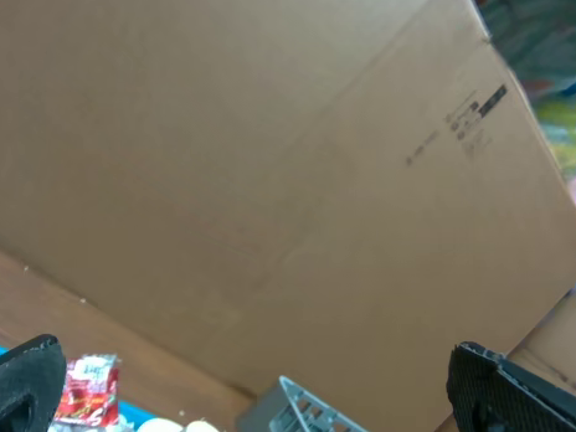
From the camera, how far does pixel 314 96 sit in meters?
0.62

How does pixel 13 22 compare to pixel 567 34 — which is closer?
pixel 13 22

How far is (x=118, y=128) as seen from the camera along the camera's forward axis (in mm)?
535

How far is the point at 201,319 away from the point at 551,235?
2.541ft

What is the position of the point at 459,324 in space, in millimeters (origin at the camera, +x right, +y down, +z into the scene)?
(375, 239, 912)

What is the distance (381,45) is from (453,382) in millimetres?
618

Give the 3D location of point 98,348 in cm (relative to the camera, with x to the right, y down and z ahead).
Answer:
(-25.5, 17.8, 52.4)

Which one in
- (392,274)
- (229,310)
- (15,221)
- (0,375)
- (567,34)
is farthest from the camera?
(567,34)

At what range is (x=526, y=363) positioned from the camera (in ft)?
3.35

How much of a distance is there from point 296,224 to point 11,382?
61.3 centimetres

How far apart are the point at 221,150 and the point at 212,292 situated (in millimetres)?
238

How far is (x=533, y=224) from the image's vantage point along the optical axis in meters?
0.89

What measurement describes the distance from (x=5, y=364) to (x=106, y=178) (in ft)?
1.73

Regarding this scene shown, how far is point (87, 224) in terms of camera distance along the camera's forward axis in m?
0.56

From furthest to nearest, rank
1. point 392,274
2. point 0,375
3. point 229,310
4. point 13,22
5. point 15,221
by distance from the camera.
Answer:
point 392,274, point 229,310, point 15,221, point 13,22, point 0,375

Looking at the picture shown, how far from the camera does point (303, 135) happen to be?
24.91 inches

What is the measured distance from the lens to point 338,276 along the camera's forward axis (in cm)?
74.9

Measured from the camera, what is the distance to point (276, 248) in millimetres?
683

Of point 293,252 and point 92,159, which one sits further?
point 293,252

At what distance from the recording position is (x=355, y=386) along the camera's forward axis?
865 mm

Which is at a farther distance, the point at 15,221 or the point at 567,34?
the point at 567,34

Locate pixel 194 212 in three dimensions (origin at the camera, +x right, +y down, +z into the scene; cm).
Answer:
(-14.5, -0.5, 61.1)

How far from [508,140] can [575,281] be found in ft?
1.53
